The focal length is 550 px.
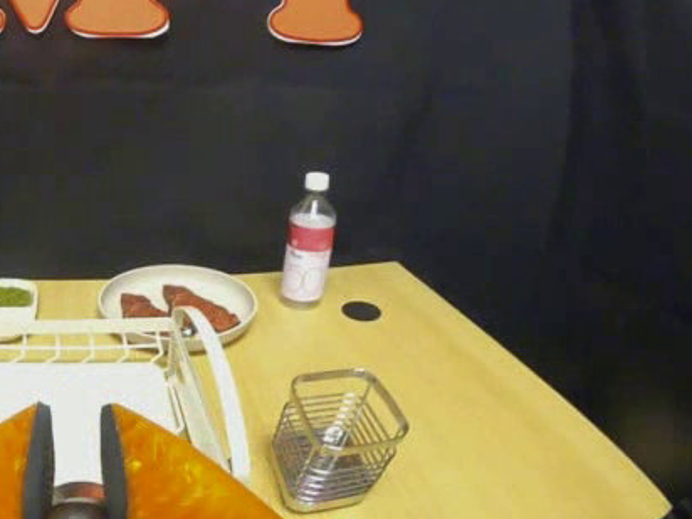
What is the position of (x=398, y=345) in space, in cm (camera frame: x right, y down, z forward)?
(7.0, 11.4, 65.8)

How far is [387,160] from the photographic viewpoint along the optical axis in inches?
35.05

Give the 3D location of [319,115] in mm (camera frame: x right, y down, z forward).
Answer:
(-31, -244, 812)

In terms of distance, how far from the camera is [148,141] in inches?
28.42

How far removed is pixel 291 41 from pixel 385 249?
1.371 ft

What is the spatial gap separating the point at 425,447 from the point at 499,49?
0.74 metres

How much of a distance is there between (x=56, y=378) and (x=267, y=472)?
0.23 m

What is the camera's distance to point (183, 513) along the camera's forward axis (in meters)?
0.10

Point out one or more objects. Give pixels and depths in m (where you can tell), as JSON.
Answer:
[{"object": "plastic bottle", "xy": [308, 239], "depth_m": 0.678}, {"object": "small wire basket", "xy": [338, 437]}, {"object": "wooden table", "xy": [492, 498]}]

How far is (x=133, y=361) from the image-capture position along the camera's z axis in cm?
52.1

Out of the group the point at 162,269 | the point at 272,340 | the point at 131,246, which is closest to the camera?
the point at 272,340

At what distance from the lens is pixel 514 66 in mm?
915

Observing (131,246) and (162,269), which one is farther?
(131,246)

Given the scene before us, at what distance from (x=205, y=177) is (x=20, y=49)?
1.122 feet

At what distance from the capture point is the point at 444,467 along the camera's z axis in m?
0.46

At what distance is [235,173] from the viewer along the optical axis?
794 millimetres

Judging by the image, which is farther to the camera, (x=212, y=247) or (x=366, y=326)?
(x=212, y=247)

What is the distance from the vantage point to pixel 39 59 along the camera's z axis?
61.1cm
